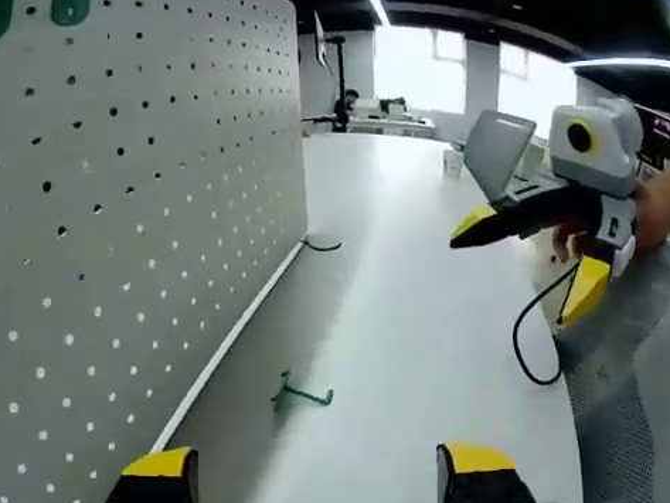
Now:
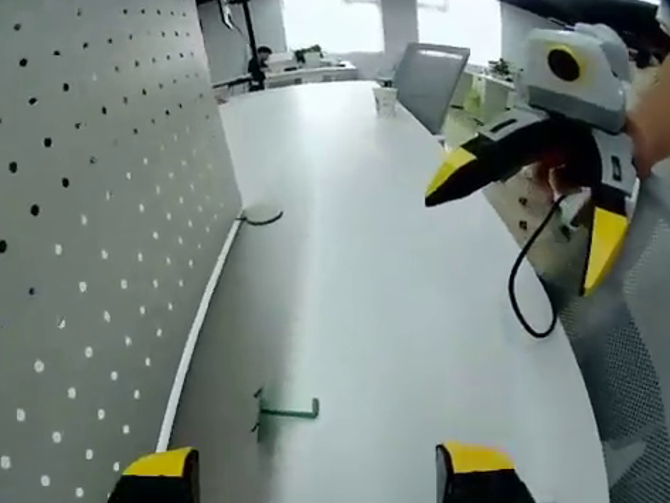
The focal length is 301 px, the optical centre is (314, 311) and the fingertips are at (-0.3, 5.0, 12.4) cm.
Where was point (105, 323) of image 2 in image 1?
[158, 300]
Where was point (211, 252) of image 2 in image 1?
[265, 270]
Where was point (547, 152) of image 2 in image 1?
[566, 217]
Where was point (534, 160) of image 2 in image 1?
[554, 224]
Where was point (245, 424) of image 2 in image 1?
[266, 397]
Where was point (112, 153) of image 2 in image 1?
[194, 166]
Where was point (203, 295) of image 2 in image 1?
[249, 305]
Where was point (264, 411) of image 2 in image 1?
[287, 388]
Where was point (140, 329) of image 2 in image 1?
[188, 315]
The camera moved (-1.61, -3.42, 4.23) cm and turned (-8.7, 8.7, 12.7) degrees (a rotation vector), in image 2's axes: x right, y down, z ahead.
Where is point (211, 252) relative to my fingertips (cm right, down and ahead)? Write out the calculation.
In image 1: (265, 270)
Lens distortion: too large to triangulate
Depth ≈ 29.7 cm
Right of the camera ≈ -10.8 cm
Down from the camera ≈ -6.1 cm
From the fingertips = (right, down, depth) - fingertips = (-10.8, -6.1, 29.7) - (-0.3, 5.0, 12.4) = (-10.5, -11.1, 17.3) cm
Between the fingers? no
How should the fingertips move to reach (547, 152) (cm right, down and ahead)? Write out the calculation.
In image 1: (566, 217)
Lens distortion: too large to triangulate
Depth ≈ 14.1 cm
Right of the camera ≈ 16.5 cm
Down from the camera ≈ -11.2 cm
From the fingertips = (right, down, depth) - fingertips = (16.5, -11.2, 14.1) - (-0.3, 5.0, 12.4) = (16.8, -16.2, 1.7) cm
Between the fingers? no
